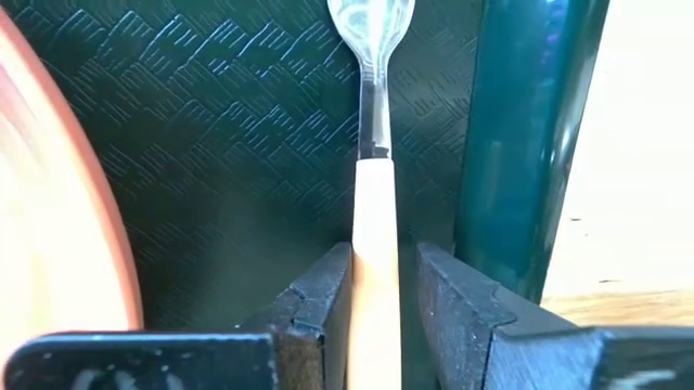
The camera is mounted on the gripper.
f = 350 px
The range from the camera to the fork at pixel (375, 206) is 9.9 centimeters.
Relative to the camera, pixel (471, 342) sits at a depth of 6.8 centimeters.
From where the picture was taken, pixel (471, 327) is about 6.8 centimeters away.
